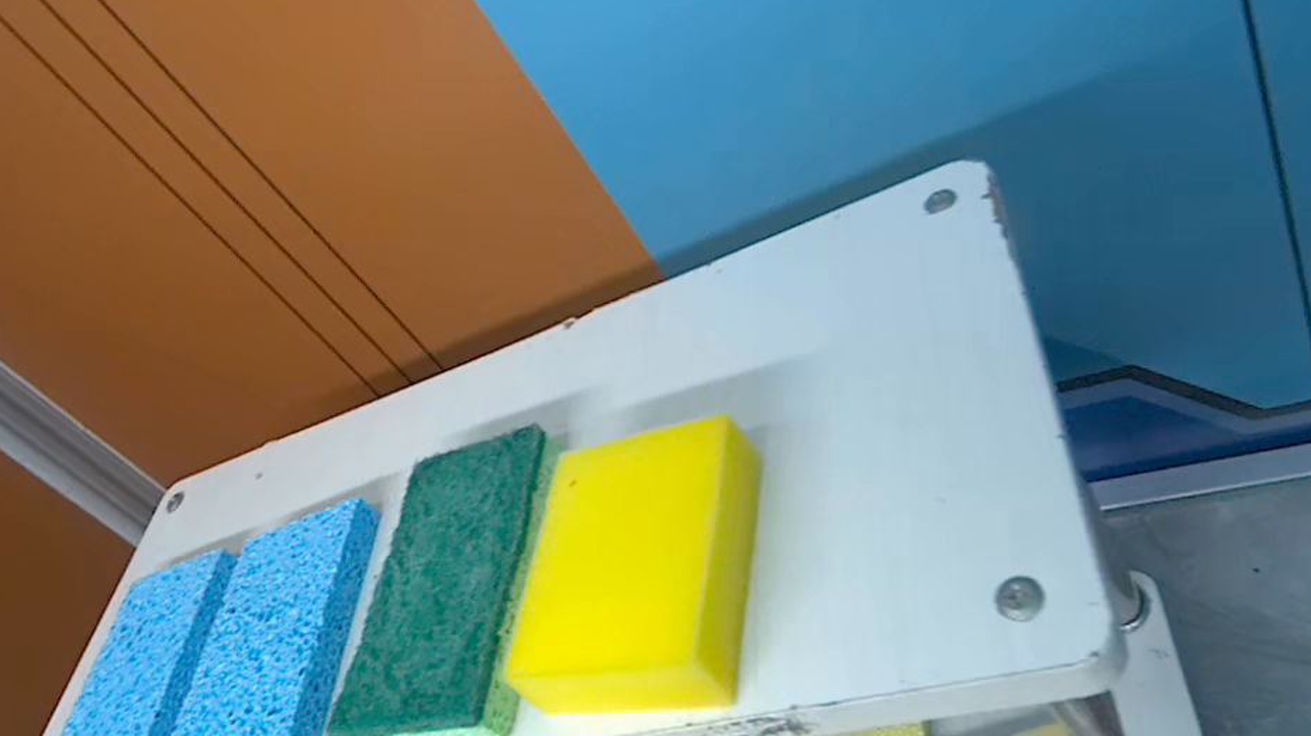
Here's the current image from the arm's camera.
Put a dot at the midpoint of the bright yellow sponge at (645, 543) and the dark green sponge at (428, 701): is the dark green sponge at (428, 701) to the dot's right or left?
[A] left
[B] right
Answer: A
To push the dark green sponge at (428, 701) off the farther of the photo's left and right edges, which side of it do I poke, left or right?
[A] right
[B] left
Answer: B
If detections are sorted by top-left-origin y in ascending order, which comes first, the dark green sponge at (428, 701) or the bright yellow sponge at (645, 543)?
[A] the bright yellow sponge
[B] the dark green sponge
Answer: A
